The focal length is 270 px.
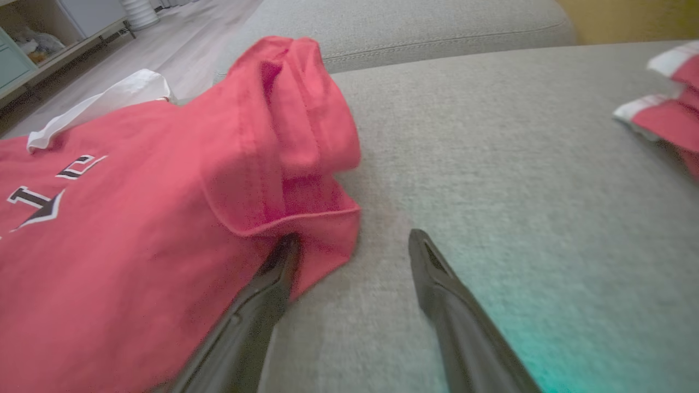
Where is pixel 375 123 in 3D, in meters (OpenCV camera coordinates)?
(0.016, -0.057, 0.161)

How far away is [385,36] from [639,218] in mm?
363

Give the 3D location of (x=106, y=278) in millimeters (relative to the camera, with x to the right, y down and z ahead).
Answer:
(-74, 18, 80)

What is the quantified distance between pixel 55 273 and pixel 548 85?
27.0 centimetres

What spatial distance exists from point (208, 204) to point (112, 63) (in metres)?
2.597

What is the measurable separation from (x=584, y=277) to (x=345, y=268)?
0.262ft

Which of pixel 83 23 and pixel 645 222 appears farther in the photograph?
pixel 83 23

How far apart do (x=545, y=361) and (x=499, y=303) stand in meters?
0.019

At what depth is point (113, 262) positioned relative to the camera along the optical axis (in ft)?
0.265

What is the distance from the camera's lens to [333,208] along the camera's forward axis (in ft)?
0.341

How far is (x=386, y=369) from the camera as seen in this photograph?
79 millimetres

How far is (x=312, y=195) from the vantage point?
0.329 ft

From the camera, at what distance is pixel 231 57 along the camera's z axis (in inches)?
15.73

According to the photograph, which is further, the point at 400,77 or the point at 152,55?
the point at 152,55

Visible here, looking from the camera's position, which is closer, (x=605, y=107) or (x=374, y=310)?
(x=374, y=310)

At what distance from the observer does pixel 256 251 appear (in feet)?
0.303

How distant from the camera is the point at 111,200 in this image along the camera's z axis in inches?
4.74

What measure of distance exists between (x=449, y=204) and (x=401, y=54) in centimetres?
32.3

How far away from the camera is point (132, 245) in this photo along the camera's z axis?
0.079 metres

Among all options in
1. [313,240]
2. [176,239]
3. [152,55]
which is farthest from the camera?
[152,55]

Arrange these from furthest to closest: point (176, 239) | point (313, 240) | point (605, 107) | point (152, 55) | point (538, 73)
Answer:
point (152, 55) → point (538, 73) → point (605, 107) → point (313, 240) → point (176, 239)

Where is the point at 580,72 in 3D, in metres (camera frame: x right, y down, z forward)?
(0.152, -0.096, 0.171)

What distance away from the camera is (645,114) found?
116mm
